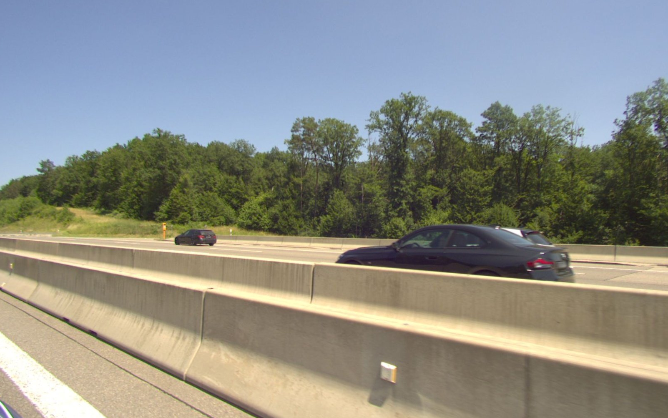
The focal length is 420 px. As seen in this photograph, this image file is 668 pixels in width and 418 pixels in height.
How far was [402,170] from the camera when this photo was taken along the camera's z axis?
5847cm

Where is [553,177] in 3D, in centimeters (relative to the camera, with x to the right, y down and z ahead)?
(3027, -414, 5673)

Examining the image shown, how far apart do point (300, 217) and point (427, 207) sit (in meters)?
24.5

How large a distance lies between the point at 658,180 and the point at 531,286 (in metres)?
56.3

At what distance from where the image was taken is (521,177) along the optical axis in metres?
66.4

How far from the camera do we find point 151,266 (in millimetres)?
9074

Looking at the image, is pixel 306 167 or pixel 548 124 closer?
pixel 548 124

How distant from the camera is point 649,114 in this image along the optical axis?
149ft

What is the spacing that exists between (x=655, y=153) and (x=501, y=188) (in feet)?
58.8

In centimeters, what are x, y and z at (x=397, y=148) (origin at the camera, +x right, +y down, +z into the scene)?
(910, -850, 5974)

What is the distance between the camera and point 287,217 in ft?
229

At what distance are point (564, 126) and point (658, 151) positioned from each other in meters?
10.8

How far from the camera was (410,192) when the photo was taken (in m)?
58.4

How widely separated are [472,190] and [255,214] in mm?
38199

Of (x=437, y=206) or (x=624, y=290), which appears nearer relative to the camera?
(x=624, y=290)

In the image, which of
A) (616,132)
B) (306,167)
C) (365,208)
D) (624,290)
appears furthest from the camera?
(306,167)

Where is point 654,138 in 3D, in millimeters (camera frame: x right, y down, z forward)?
(36705, -7822, 46924)

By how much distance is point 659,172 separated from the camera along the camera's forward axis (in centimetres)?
4711

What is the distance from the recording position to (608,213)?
48.7 meters

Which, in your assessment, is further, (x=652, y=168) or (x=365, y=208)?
(x=365, y=208)

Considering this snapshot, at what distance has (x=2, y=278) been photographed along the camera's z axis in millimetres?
9885

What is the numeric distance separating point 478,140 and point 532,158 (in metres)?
9.71

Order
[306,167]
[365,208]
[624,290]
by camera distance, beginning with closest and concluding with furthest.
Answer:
[624,290] → [365,208] → [306,167]
